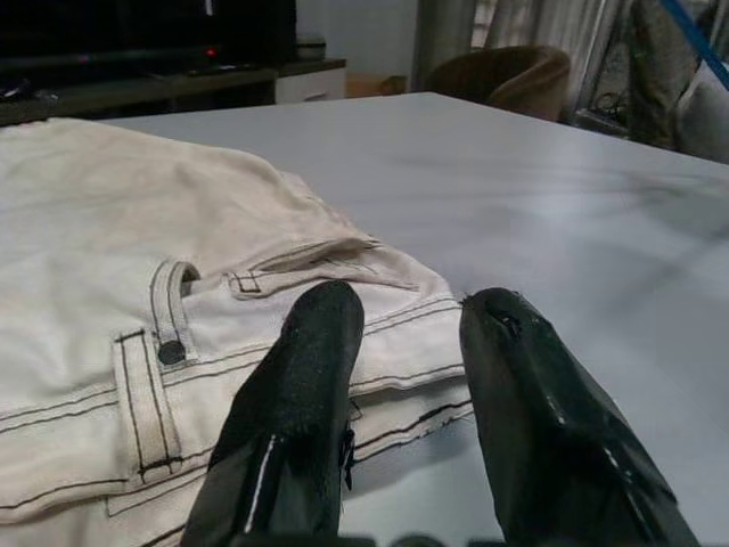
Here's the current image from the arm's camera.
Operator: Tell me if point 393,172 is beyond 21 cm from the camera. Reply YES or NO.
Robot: YES
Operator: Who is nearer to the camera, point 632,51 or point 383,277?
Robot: Point 383,277 is nearer.
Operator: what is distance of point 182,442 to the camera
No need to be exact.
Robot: Its depth is about 13 cm.
